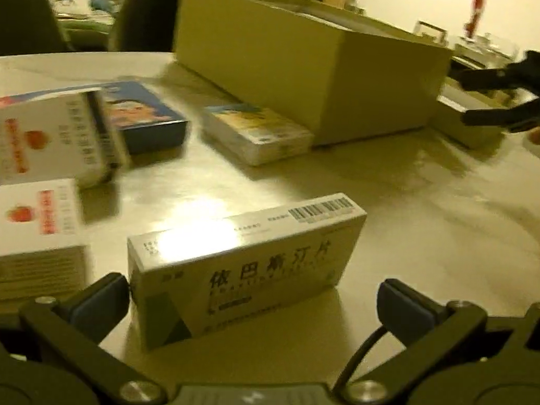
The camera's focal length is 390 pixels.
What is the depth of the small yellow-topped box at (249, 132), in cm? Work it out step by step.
Real size ≈ 9.0 cm
Opposite edges: (203, 109), (296, 156)
Size in pixels = √((296 − 203)² + (156 − 109)²) = 104 px
Distance from the camera = focal length × real size ÷ size in pixels = 390 × 9.0 ÷ 104 = 33.8 cm
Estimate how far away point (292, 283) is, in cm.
17.5
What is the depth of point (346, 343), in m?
0.174
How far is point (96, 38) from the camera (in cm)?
107.7
